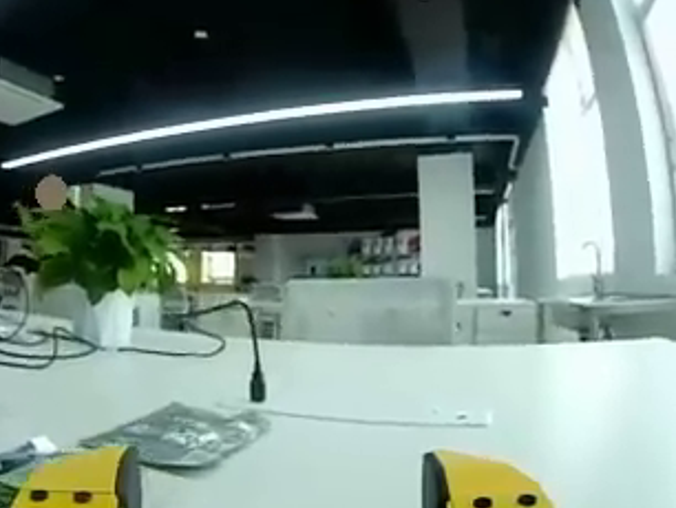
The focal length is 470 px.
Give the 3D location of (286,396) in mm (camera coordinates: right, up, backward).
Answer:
(-61, -173, -549)

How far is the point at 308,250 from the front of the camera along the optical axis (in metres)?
5.365

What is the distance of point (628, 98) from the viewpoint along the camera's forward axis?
1828 millimetres

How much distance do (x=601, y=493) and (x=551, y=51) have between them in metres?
3.825

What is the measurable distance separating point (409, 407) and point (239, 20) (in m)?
3.100

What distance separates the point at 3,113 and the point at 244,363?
430.1 cm

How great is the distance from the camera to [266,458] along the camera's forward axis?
13.24 inches

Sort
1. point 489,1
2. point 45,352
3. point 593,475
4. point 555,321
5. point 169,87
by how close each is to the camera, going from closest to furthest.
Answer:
point 593,475 → point 45,352 → point 555,321 → point 489,1 → point 169,87

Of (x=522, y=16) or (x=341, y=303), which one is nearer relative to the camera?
(x=341, y=303)

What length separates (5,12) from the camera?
2321mm

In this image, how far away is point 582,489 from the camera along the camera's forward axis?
0.812 feet

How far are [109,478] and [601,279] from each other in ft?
8.974

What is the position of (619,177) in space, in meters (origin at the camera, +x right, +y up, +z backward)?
(1.439, 0.366, -2.056)

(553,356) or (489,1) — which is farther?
(489,1)

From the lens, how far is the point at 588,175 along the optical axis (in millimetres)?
2828

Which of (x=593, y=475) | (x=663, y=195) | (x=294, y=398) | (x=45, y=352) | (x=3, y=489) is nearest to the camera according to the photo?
(x=3, y=489)

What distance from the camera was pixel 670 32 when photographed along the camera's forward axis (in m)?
1.412

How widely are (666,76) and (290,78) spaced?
292.7cm

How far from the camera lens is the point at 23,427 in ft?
1.068

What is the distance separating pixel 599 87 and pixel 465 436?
98.33 inches

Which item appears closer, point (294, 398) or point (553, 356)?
point (294, 398)

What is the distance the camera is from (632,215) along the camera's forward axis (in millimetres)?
1903

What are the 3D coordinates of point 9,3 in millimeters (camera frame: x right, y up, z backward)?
(-2191, 1689, -2251)
